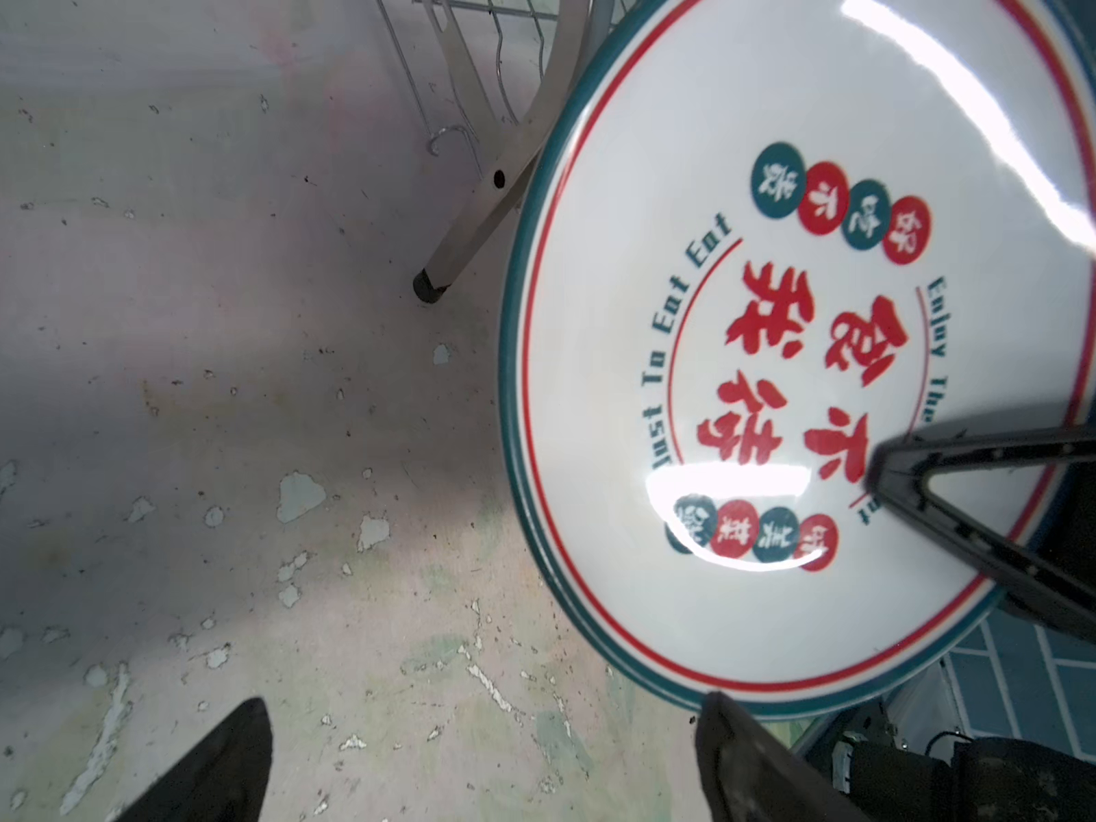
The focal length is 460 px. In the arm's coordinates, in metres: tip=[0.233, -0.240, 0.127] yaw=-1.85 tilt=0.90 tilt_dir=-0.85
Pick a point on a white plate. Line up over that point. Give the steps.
White plate: at (820, 252)
Where the gripper would land: (324, 636)
Error right in the picture ≈ 0.089 m
Error up in the picture ≈ 0.108 m
Picture right, in the arm's axes = (cos(yaw), sin(yaw)) = (cos(-1.85), sin(-1.85)) = (-0.276, -0.961)
Picture up, in the arm's axes = (-sin(yaw), cos(yaw)) = (0.961, -0.276)
Move = error right · picture right + error up · picture up = 0.089 · (-0.276, -0.961) + 0.108 · (0.961, -0.276) = (0.079, -0.115) m
Target = tip + move = (0.233, -0.240) + (0.079, -0.115) = (0.312, -0.355) m
Distance to move = √(0.079² + (-0.115)²) = 0.140 m
Lined up before moving (within 0.02 m)? 0.140 ≥ 0.02, so no
